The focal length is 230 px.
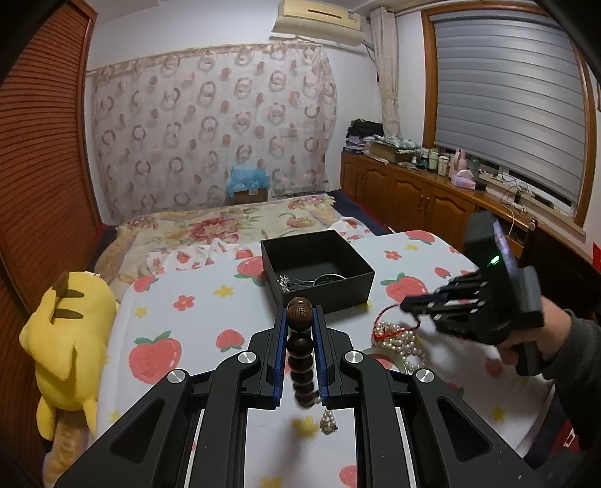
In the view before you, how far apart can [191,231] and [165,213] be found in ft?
1.025

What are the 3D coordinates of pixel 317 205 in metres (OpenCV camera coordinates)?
(0.109, -0.318, 1.436)

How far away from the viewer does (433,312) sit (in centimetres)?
21.7

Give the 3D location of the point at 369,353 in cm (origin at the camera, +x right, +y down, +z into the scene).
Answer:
(8.1, 11.5, 24.7)

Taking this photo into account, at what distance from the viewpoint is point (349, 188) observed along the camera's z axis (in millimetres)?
2276

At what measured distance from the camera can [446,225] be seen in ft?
4.202

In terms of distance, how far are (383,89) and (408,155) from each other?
80.1 centimetres

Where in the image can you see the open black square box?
(319, 300)

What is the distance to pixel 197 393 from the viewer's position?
0.212 feet

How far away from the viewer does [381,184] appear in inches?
70.68

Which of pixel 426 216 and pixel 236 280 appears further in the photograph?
pixel 426 216

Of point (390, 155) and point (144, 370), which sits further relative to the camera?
point (390, 155)

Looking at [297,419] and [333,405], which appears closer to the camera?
[333,405]

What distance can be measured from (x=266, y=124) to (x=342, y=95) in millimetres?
830

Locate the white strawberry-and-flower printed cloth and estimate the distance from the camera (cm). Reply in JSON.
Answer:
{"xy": [195, 319], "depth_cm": 28.9}

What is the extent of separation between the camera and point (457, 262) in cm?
41.0

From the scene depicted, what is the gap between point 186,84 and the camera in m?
1.369

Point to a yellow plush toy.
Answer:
(68,345)

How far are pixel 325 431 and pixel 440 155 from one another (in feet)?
6.539

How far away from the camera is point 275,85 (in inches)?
65.13
